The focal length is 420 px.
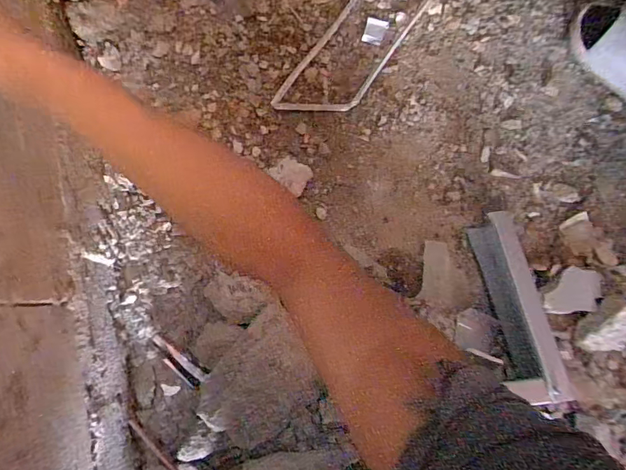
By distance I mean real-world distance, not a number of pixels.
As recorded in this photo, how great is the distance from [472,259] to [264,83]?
48.1 centimetres

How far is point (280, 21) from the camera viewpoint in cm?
78.2

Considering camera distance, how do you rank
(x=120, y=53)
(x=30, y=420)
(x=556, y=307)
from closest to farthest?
1. (x=30, y=420)
2. (x=556, y=307)
3. (x=120, y=53)

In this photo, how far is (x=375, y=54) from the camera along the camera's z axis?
78.4 cm

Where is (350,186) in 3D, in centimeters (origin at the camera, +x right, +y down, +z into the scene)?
(6.7, -8.5, 74.7)

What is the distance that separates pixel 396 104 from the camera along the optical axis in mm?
774

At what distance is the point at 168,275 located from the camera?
2.344 feet

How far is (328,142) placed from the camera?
759mm

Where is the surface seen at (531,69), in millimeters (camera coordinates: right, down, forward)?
(404, -305, 782)

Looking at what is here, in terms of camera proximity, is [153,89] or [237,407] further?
[153,89]

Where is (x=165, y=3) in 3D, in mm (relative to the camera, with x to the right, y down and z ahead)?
(-272, -425, 779)

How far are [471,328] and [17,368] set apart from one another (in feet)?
1.975

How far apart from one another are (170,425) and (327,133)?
54.7 centimetres

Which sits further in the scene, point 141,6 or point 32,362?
point 141,6

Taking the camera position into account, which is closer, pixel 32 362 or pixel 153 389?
pixel 32 362

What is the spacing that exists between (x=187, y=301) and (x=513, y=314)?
51.3 centimetres

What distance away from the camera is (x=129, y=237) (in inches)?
28.25

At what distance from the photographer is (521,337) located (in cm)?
62.4

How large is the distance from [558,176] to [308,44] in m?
0.497

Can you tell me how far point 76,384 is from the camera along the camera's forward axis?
20.40 inches

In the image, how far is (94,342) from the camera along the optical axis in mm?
579

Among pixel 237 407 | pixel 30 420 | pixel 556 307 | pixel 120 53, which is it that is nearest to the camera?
pixel 30 420

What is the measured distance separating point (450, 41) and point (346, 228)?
406 millimetres
